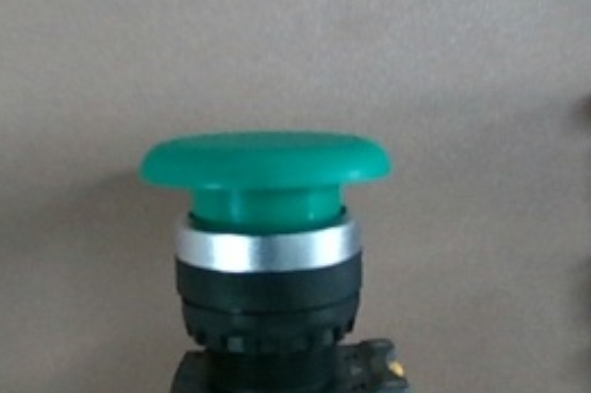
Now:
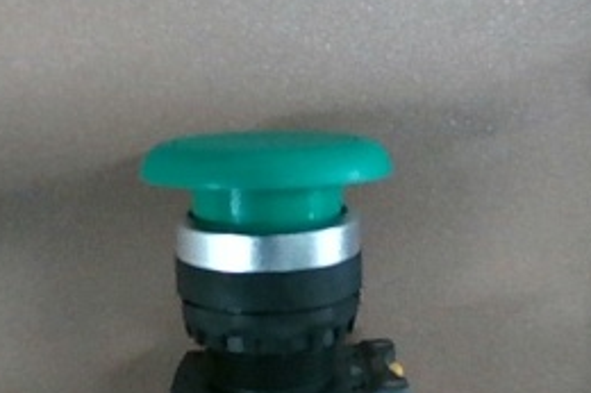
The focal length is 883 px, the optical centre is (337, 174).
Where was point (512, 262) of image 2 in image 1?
[501, 270]
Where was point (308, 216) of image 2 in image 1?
moved
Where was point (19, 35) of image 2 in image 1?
[107, 85]
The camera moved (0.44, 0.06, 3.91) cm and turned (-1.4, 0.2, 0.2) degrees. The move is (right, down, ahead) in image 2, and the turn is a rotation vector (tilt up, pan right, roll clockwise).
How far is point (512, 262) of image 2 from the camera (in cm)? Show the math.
In image 1: (501, 270)
Lens distortion: small
Corrected for the turn = (501, 270) rotated by (1.4, -0.2, -0.2) degrees = (498, 248)
Shift in x = 498 - 512 = -14 px
Pixels from centre = 498 - 337 = 161 px
Depth = (focal length · move right - pixels from centre · move ahead) / shift = (883 · 0.44 - 161 · 3.91) / (-14) = (388.52 - 629.51) / (-14) = -240.99 / (-14) = 17.2 cm
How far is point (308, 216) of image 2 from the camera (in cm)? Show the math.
In image 1: it moved, so can't triangulate
Depth by eye ≈ 13.0 cm
